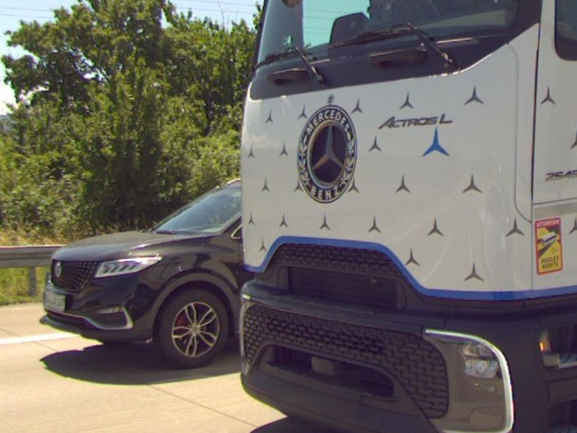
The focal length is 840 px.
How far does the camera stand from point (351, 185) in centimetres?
515

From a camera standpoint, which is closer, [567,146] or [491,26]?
[567,146]

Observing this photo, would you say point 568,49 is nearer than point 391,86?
Yes

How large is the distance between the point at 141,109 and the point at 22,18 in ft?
39.2

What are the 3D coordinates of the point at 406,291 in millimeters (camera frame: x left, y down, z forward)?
(-697, 428, 4911)

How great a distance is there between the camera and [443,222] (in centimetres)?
449

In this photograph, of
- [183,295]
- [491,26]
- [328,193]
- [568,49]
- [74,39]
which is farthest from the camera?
[74,39]

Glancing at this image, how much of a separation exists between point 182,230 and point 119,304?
106 cm

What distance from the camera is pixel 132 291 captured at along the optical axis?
306 inches

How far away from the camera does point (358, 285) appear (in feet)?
17.2

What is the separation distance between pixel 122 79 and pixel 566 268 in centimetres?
2115

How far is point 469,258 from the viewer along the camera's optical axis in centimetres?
435

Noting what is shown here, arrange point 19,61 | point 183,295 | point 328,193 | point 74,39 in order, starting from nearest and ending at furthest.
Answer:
point 328,193, point 183,295, point 74,39, point 19,61

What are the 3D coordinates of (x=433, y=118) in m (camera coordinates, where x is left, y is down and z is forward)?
(-0.80, -0.52, 4.55)

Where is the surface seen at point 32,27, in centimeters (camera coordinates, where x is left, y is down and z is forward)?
(881, -631, 2999)

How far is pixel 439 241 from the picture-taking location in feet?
14.8

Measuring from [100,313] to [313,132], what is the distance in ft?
11.8

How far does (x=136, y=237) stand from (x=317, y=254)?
322 centimetres

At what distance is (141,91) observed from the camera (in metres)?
22.8

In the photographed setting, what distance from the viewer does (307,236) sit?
565 cm

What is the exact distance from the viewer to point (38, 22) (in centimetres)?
2962

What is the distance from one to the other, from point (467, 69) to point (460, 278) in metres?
1.07

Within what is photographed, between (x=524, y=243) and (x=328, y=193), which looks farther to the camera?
(x=328, y=193)
